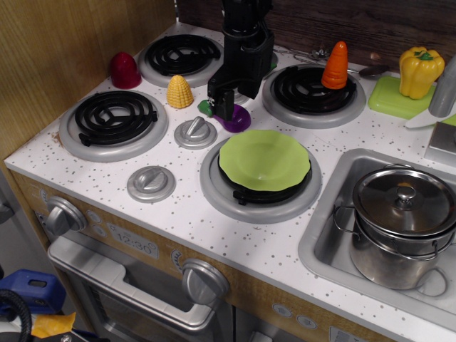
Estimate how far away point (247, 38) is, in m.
0.440
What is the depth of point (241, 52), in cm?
45.5
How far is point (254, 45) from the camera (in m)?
0.439
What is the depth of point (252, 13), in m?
0.430
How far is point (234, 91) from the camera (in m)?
0.481
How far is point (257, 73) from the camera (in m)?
0.461
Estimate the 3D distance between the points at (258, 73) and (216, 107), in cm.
7.6
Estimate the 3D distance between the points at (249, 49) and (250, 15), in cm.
3.4
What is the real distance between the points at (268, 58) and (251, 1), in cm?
6.6
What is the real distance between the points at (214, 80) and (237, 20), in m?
0.066
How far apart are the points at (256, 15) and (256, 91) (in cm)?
11.7
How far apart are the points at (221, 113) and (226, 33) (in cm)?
10.1
